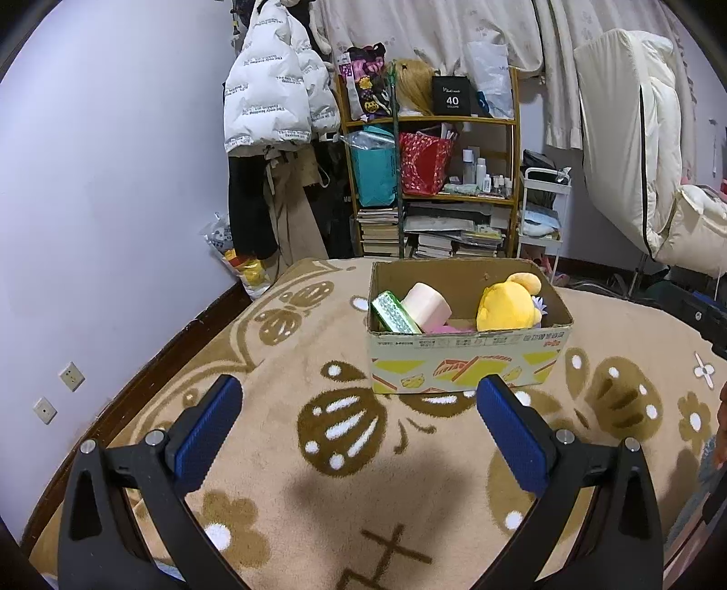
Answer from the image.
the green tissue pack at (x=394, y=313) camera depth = 311 mm
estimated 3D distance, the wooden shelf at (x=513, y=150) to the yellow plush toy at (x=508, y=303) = 970 mm
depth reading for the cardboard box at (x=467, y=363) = 292 mm
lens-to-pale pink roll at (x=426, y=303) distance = 350 mm
